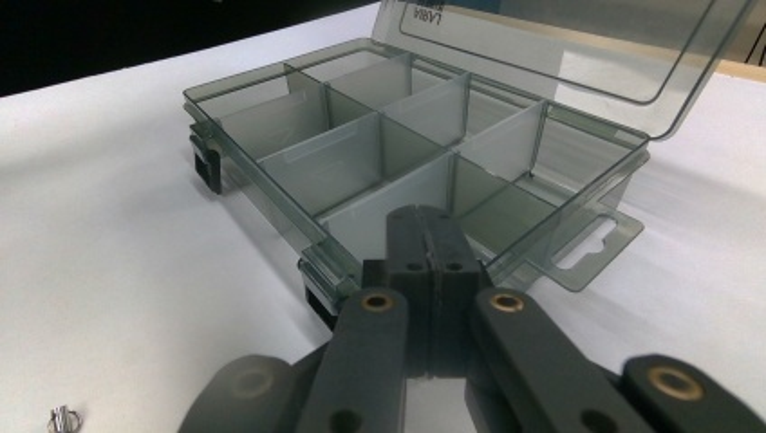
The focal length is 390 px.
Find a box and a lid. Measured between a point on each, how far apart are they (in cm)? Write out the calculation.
Box: pixel (485, 114), depth ≈ 21.6 cm
Lid: pixel (615, 58), depth ≈ 16.8 cm
Offset across the image ≈ 4.6 cm
Depth offset = 21.6 - 16.8 = 4.8 cm
Straight-line distance = √(offset across the image² + depth offset²) = √(4.6² + 4.8²) = 6.6 cm
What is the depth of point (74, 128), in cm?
28.9
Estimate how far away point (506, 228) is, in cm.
15.0
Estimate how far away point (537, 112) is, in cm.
18.4
